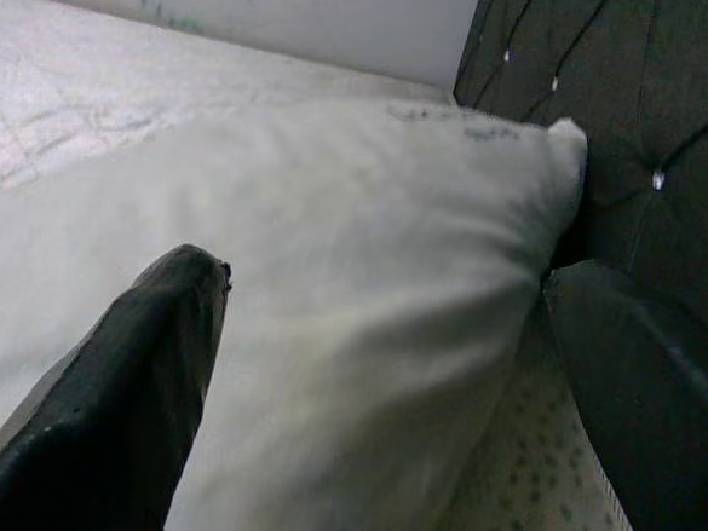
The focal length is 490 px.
(1) Give me the direct distance from pixel <374, 431> to the pillow located at <363, 283>. Answer in centimeters.
Solution: about 6.5 centimetres
(2) is pixel <565, 225> nearer to camera compared to pixel <375, 282>
Solution: no
(3) What's the camera's distance to the pillow located at <363, 283> in centimeters?
Solution: about 20.7 centimetres
(4) Quick one: pixel <600, 357> nearer the lens than pixel <384, 165>?
Solution: yes
(5) Tell me if pixel <374, 431> is beyond 12 centimetres from the camera.
Solution: yes
(6) Which one is less deep in the scene, pixel <332, 511> or pixel <299, 136>?
Solution: pixel <332, 511>
(7) Using depth, how far is pixel <375, 282> from pixel <565, 225> in centimeters?
Solution: about 28.2 centimetres
